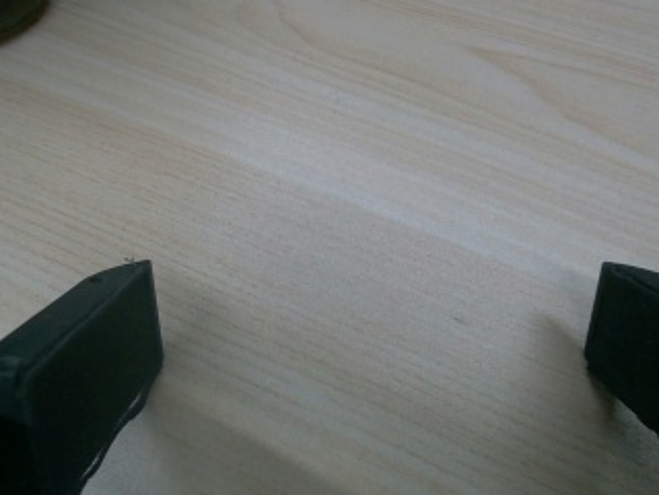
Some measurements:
| the spot at pixel (608,318) vs the spot at pixel (577,318) nearer | the spot at pixel (608,318) |
| the spot at pixel (305,281) depth | 107 mm |
| straight-line distance the spot at pixel (608,318) to the spot at pixel (305,281) | 63 mm |
| camera depth of the spot at pixel (365,102) | 134 mm |
| point-to-point distance the spot at pixel (651,322)–the spot at pixel (103,322) | 85 mm |
